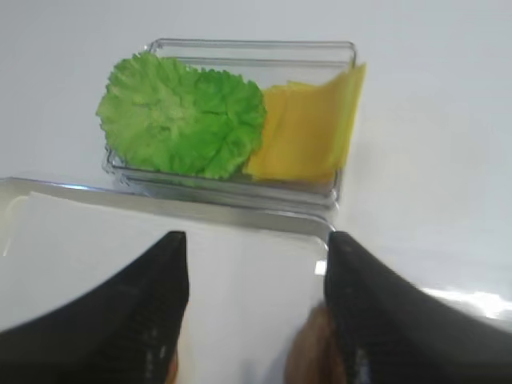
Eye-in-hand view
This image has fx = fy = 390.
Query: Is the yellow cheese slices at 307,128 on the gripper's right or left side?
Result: right
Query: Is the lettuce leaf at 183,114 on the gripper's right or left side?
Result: left
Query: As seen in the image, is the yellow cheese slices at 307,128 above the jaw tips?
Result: yes
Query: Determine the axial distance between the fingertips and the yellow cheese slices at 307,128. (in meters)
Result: 0.210
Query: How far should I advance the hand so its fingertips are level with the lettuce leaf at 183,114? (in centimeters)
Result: 25.2
